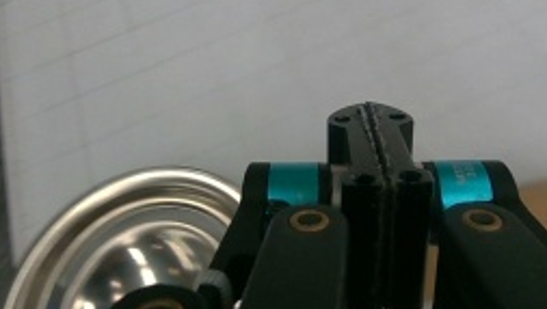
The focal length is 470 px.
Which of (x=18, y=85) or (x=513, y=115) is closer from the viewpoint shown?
(x=513, y=115)

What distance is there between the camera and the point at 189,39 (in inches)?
6.54

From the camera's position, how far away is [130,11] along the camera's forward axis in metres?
0.177

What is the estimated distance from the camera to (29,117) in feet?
0.549

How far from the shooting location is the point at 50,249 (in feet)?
0.345

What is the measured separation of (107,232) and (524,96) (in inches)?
4.66

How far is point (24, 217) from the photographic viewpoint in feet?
0.498

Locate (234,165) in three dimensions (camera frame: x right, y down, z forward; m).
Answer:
(-0.011, 0.003, 0.143)

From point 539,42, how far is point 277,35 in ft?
0.277

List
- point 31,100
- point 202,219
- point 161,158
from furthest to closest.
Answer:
point 31,100 → point 161,158 → point 202,219

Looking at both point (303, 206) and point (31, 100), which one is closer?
point (303, 206)

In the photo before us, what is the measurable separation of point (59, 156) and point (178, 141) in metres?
0.040

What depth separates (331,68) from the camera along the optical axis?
0.150 metres

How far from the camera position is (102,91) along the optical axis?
0.165m

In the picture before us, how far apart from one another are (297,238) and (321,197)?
1.0 centimetres

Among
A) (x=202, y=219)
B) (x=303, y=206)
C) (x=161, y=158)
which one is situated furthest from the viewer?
(x=161, y=158)

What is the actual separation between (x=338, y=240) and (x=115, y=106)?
120mm

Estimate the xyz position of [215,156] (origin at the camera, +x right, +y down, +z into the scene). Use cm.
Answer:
(-1.7, 0.0, 14.6)

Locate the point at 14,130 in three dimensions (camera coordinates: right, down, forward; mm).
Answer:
(-87, -8, 166)

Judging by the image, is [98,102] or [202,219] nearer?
[202,219]

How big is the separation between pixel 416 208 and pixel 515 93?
0.086 m

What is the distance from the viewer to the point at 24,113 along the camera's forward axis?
16.8 centimetres

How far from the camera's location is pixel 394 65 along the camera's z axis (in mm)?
145
